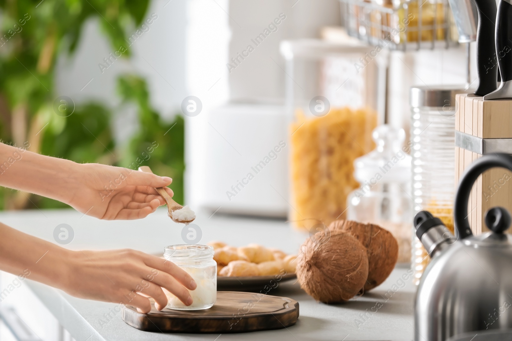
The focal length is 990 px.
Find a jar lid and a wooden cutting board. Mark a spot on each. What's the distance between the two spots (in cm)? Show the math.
Jar lid: pixel (384, 158), depth ~ 174.9 cm
Wooden cutting board: pixel (220, 314), depth ~ 125.7 cm
Gap across the image ~ 34.1 cm
Depth gap = 174.9 - 125.7 = 49.2 cm
Total distance = sqrt(gap across the image**2 + depth gap**2) = sqrt(34.1**2 + 49.2**2) = 59.9 cm
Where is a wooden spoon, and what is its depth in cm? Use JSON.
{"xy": [166, 197], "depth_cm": 137.2}
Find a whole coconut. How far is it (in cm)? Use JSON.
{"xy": [332, 267], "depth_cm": 134.0}
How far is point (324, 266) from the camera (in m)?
1.340
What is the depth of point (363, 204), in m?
1.819
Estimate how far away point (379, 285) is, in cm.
148.0
